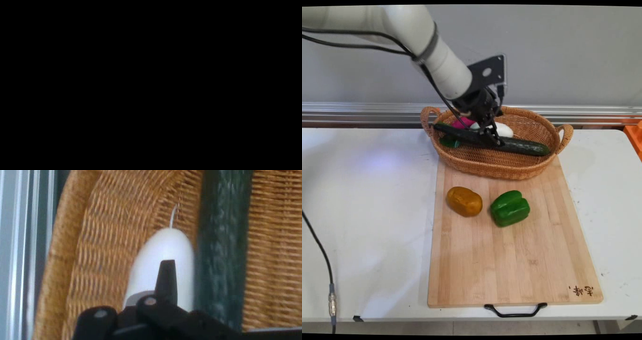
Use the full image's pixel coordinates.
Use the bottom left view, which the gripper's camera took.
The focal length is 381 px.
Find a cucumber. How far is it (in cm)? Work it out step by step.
Location: (226, 236)
Edges: (198, 214), (248, 218)
Span in the image = √((248 − 198)² + (218 − 214)²) = 50 px
True span ≈ 3.5 cm
Depth = focal length × true span / span in the image = 381 × 3.5 / 50 = 26.7 cm
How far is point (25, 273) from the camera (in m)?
0.447
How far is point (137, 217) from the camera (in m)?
0.325
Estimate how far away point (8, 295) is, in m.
0.434
